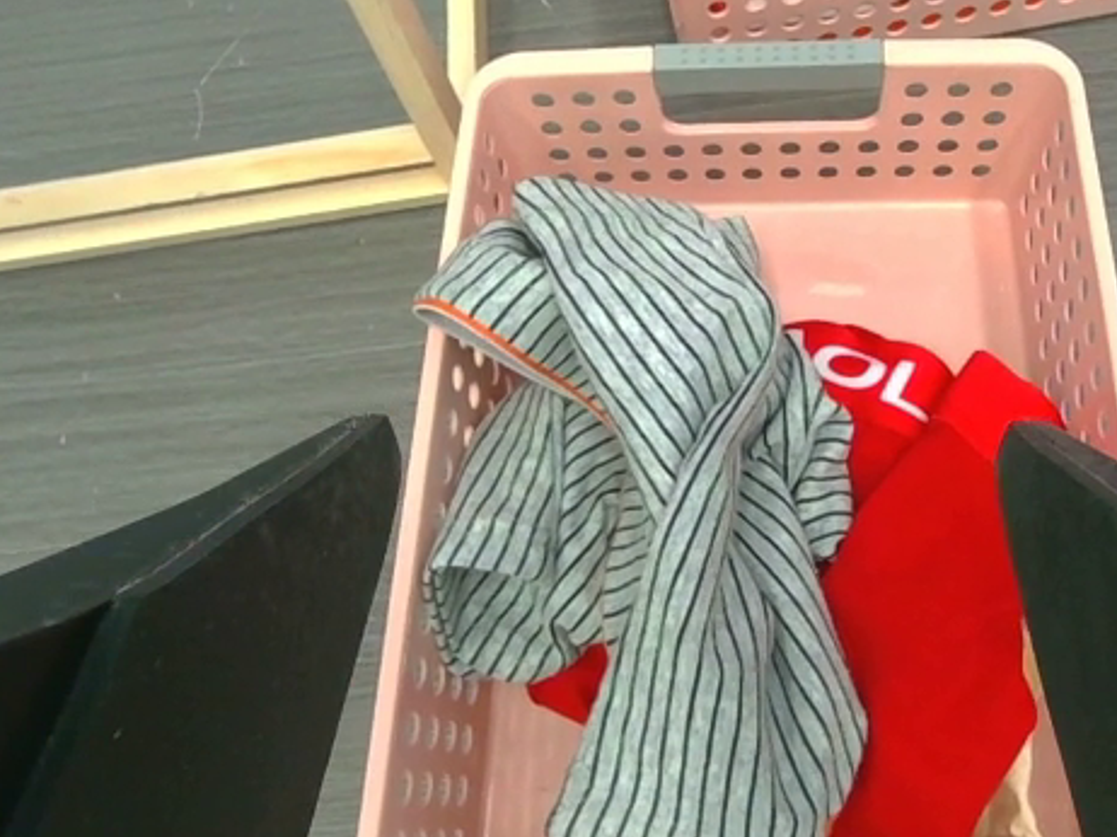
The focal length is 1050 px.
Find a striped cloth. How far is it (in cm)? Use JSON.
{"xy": [726, 693], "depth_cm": 26.1}
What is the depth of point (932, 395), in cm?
33.4
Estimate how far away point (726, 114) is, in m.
0.382
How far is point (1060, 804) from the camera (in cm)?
29.8
